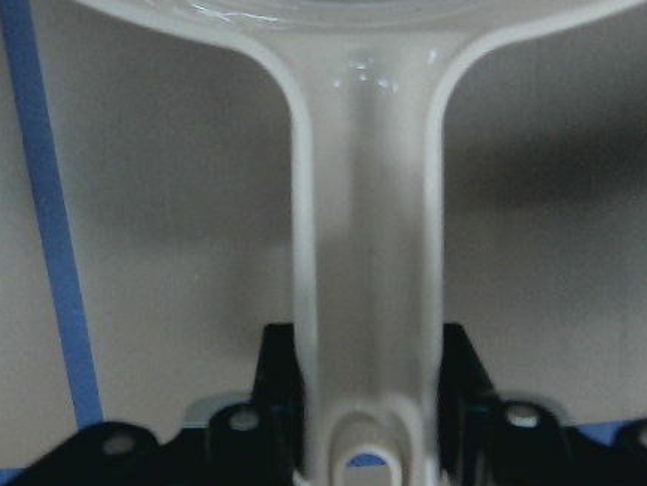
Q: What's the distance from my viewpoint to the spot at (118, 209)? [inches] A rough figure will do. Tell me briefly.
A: From where the picture was taken, the spot at (118, 209) is about 9 in away.
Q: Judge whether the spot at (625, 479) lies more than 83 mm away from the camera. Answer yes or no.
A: Yes.
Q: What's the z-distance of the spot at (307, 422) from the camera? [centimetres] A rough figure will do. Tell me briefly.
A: The spot at (307, 422) has a depth from the camera of 15 cm.
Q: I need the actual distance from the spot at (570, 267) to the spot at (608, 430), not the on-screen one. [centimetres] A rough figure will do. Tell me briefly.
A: The spot at (608, 430) lies at a distance from the spot at (570, 267) of about 6 cm.
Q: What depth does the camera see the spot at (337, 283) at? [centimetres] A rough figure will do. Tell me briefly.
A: Relative to the camera, the spot at (337, 283) sits at a depth of 15 cm.
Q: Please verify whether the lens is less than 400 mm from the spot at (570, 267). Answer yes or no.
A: Yes.
